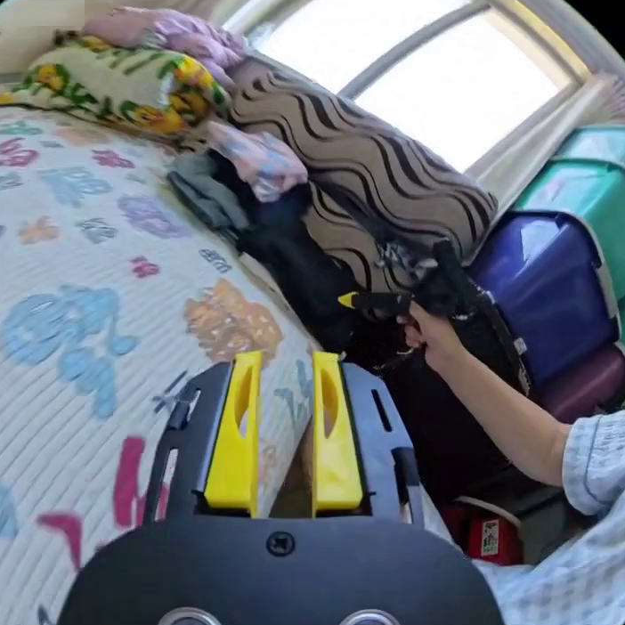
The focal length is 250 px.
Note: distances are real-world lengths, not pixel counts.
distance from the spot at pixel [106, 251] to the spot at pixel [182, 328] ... 15.4 cm
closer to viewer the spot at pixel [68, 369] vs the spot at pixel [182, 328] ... the spot at pixel [68, 369]
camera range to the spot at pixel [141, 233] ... 32.6 cm
